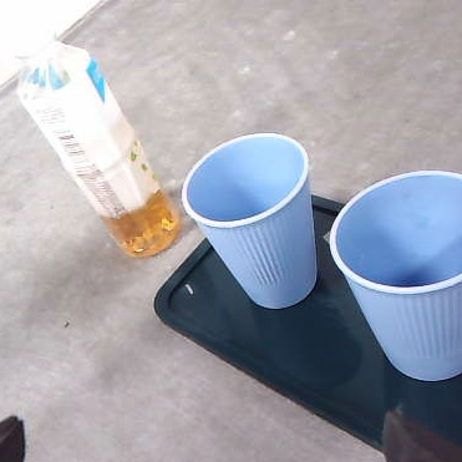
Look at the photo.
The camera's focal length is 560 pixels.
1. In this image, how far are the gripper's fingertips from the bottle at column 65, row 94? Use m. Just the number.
0.324
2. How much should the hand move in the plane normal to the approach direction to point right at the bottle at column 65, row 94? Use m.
0.095 to the left / 0.062 up
